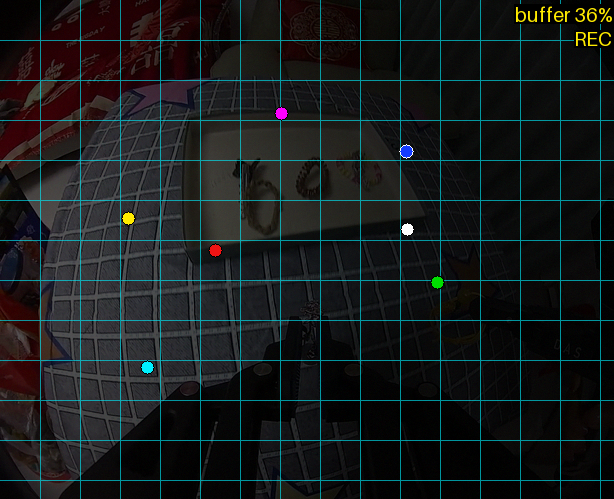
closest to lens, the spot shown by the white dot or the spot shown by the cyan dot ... spot shown by the cyan dot
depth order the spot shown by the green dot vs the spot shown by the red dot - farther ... spot shown by the green dot
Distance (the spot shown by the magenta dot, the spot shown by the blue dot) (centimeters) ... 24.7
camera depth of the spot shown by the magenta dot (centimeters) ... 29.9
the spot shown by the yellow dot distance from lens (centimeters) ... 21.5
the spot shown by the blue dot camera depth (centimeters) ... 39.2
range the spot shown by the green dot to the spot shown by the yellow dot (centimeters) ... 40.0
